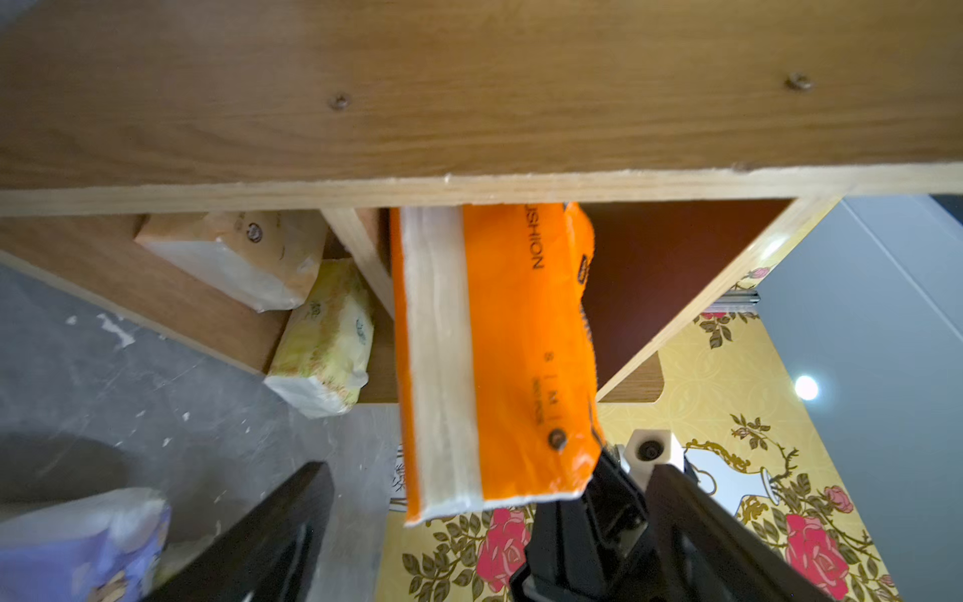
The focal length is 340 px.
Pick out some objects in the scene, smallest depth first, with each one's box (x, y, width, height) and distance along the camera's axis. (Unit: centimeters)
- orange tissue package: [391, 204, 213, 321]; 11.1 cm
- wooden shelf: [0, 0, 963, 215]; 11.8 cm
- wooden shelf: [322, 208, 73, 110]; 12.1 cm
- wooden shelf: [0, 215, 290, 157]; 16.7 cm
- brown tissue package: [135, 211, 193, 101]; 21.2 cm
- yellow tissue package: [265, 258, 108, 160]; 27.9 cm
- wooden shelf: [598, 352, 67, 51]; 36.4 cm

